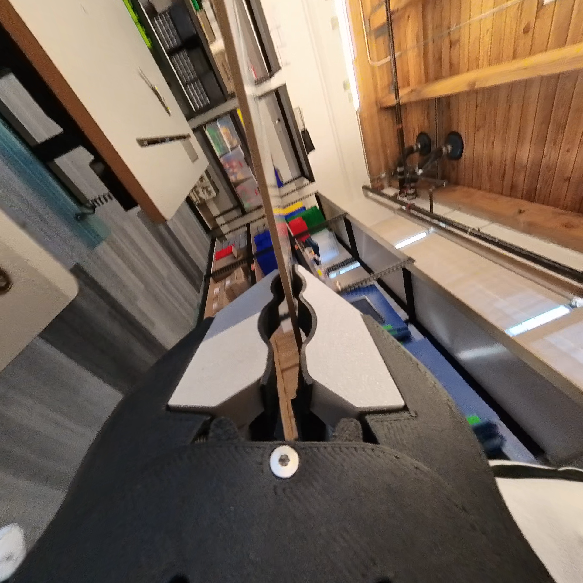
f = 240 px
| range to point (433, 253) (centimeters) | 266.1 |
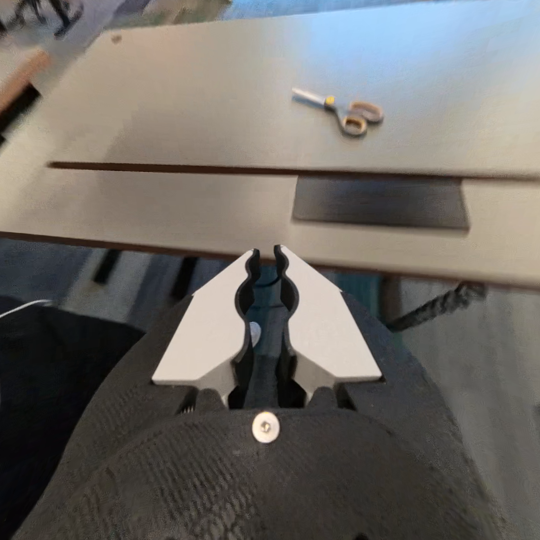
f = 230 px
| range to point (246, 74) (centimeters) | 54.1 |
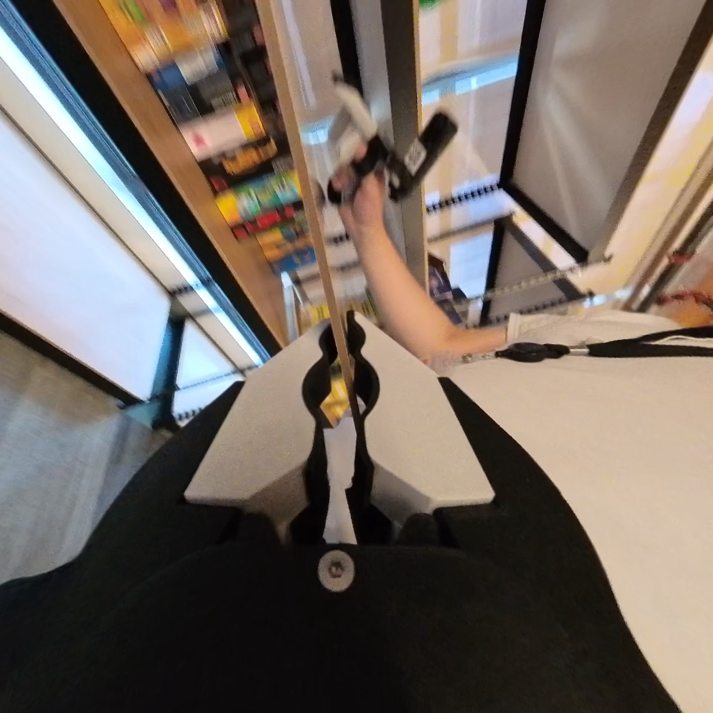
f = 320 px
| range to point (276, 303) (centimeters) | 116.8 |
